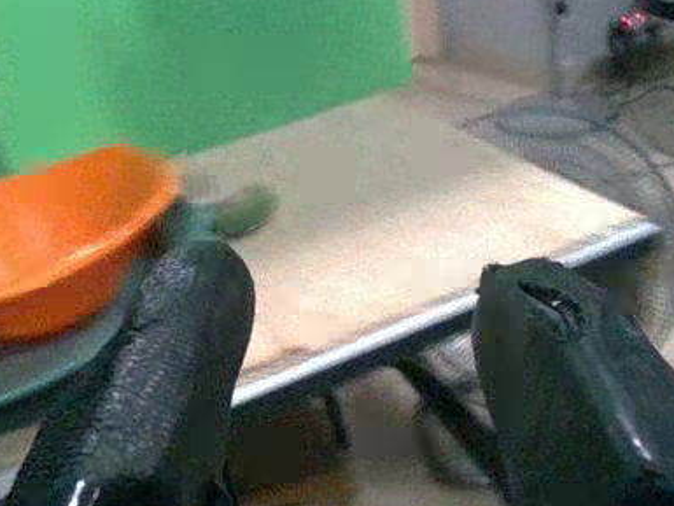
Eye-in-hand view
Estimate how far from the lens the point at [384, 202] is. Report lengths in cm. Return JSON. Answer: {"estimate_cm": 48.5}
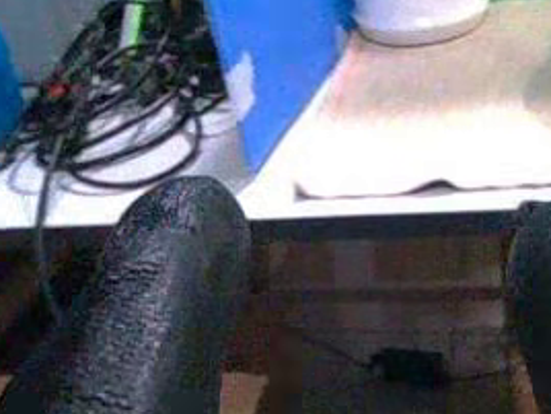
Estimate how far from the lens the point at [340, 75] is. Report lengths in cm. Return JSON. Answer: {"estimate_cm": 61.6}
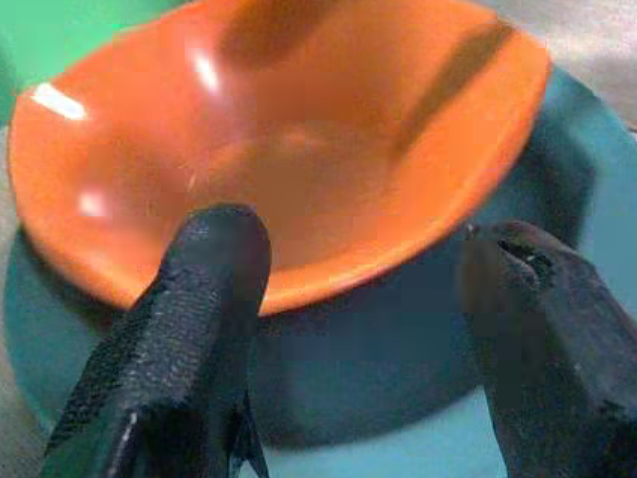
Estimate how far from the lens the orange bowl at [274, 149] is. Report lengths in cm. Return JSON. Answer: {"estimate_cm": 28.4}
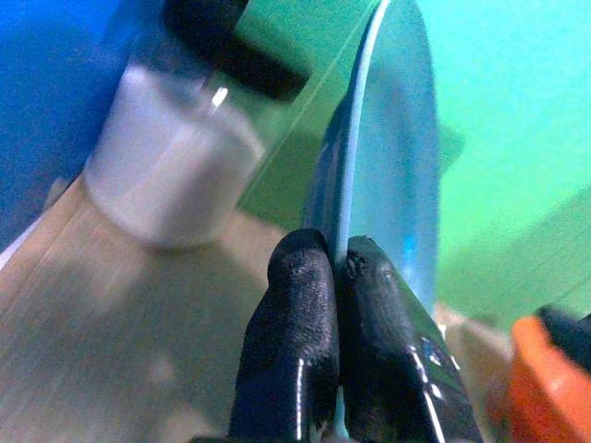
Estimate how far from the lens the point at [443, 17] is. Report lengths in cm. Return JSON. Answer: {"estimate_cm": 28.2}
